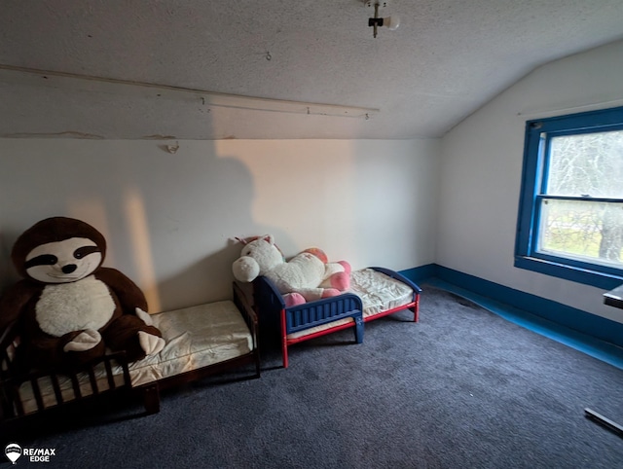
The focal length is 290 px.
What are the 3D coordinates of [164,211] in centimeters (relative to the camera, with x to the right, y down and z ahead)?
(-110, -17, 220)

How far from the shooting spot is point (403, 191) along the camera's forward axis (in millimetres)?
3287

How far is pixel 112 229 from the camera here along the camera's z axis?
2055mm

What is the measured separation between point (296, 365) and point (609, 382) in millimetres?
1985

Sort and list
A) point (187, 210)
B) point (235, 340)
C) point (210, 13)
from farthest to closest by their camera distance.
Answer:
point (187, 210) → point (235, 340) → point (210, 13)

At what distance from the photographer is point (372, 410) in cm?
168

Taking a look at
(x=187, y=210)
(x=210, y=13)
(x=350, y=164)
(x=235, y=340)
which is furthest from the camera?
(x=350, y=164)

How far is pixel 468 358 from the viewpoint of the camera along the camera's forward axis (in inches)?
82.8

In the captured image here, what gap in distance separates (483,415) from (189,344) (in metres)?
1.75

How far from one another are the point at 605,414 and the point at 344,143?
2.59m

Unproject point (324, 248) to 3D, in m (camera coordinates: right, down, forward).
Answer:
(0.13, 0.14, 2.93)

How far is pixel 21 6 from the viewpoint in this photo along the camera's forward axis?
1.07 m

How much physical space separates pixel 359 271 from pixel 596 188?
2027 mm

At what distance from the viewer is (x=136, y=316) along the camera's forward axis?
75.9 inches

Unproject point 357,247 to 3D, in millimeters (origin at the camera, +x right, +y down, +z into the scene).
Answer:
(492, 140, 3123)

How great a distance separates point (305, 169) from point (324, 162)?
22 cm

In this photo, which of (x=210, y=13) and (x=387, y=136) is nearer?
(x=210, y=13)

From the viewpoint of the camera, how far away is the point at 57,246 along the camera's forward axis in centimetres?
168

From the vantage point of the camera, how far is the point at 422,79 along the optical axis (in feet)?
6.95

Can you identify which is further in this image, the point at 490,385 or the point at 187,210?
the point at 187,210

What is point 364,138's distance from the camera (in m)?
2.92

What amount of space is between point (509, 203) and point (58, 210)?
3641mm
